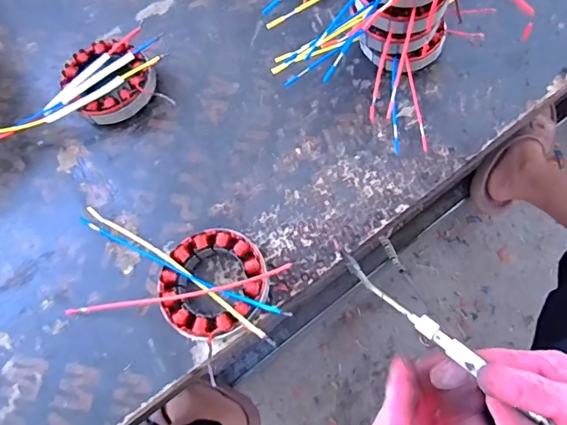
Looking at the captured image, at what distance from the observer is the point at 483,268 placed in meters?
0.92

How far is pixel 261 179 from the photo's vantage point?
44.7 cm

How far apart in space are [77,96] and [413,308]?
27.77 inches

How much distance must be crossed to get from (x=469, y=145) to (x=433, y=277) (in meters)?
0.55

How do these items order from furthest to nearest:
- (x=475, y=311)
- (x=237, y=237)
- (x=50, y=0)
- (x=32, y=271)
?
(x=475, y=311)
(x=50, y=0)
(x=32, y=271)
(x=237, y=237)

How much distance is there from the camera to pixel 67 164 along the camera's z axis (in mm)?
480

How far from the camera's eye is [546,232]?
904mm

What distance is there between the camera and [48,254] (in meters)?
0.46

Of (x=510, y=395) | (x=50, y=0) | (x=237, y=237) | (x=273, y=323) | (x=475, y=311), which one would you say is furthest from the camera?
(x=475, y=311)

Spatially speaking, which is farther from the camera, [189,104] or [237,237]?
[189,104]

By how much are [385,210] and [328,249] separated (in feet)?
0.21

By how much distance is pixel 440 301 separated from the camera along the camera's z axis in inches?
35.84

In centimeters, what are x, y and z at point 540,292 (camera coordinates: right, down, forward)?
(51.4, 15.7, 88.4)

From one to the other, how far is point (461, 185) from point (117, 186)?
23.34 inches

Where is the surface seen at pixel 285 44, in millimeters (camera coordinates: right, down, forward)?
(4, -187, 489)

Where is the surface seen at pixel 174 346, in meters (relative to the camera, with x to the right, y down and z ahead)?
(-0.087, 0.108, 0.415)

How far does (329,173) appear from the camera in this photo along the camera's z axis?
0.44 m

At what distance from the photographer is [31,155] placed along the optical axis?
1.602 ft

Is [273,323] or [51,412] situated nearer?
[51,412]

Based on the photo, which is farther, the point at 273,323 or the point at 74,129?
the point at 273,323

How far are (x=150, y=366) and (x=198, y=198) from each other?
5.78 inches

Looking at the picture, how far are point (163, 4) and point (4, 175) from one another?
0.24 metres

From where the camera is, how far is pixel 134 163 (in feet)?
1.55
